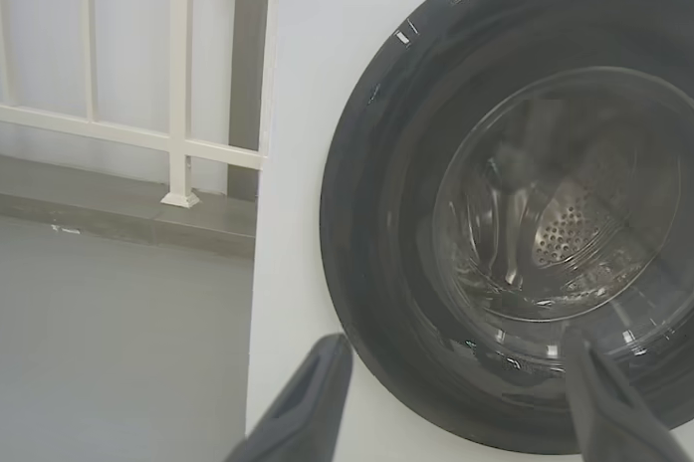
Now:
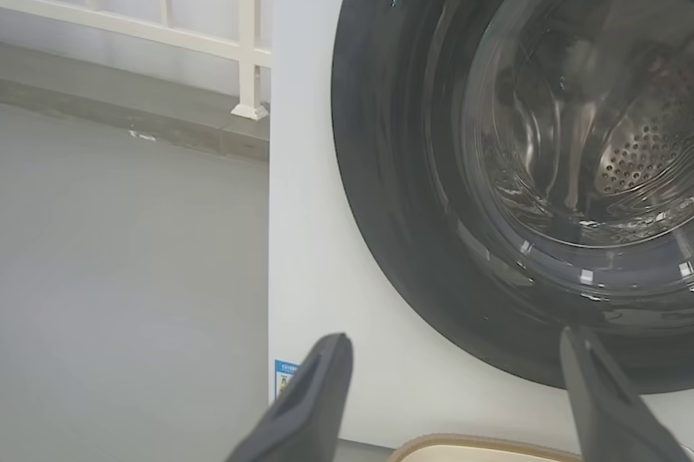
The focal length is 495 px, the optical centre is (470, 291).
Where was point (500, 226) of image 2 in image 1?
[462, 307]
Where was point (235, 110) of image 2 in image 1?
[165, 198]
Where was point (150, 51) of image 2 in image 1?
[72, 144]
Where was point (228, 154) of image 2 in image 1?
[161, 244]
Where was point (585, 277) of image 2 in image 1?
[542, 346]
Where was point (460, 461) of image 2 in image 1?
out of view
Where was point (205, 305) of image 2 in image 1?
[153, 404]
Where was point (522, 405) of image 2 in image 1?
out of view
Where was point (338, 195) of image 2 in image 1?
[316, 293]
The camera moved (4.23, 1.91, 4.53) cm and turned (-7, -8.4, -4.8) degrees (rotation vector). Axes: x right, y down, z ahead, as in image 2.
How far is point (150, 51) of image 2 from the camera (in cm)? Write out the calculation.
Match in image 1: (72, 144)
Lens distortion: too large to triangulate
Estimated depth ≈ 130.6 cm
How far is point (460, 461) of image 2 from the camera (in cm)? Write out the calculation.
Match in image 1: out of view, so can't triangulate
Estimated depth ≈ 52.6 cm
